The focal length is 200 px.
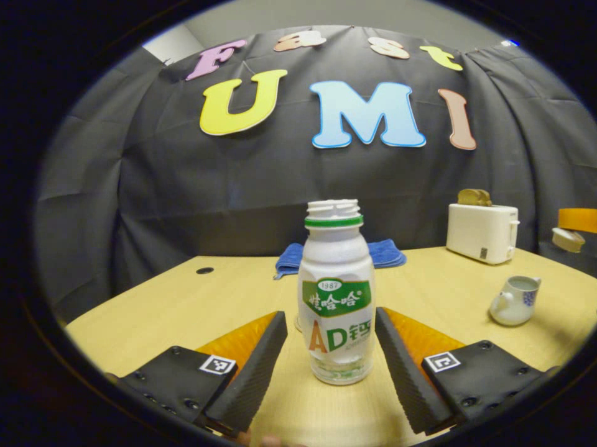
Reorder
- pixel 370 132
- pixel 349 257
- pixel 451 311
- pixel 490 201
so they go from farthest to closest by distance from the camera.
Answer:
pixel 370 132 → pixel 490 201 → pixel 451 311 → pixel 349 257

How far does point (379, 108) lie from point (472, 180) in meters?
0.435

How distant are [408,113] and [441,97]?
0.230 metres

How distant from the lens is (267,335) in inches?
4.37

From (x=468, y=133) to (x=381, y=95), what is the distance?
0.377 metres

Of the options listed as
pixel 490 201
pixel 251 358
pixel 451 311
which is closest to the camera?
pixel 251 358

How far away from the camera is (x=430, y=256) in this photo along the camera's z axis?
1.537 ft

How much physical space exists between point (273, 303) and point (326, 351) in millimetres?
243

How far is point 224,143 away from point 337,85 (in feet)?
1.455

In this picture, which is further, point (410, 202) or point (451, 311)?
point (410, 202)

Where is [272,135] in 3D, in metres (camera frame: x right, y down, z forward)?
(-0.090, -0.315, 0.568)

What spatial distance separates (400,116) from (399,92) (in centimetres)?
12.9

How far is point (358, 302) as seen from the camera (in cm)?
11.5

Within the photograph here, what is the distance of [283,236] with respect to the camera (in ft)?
1.989

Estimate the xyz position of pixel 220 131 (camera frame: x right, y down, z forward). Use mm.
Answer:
(-277, -352, 574)

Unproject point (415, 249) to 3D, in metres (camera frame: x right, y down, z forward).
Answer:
(0.367, 0.095, 0.547)

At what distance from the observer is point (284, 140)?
56.5 cm

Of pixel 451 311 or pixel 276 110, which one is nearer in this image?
pixel 451 311

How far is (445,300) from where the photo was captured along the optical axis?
247 mm

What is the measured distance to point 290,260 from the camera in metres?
0.509

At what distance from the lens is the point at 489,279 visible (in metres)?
0.259

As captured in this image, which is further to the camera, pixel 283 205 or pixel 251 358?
pixel 283 205

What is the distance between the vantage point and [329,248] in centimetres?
11.9
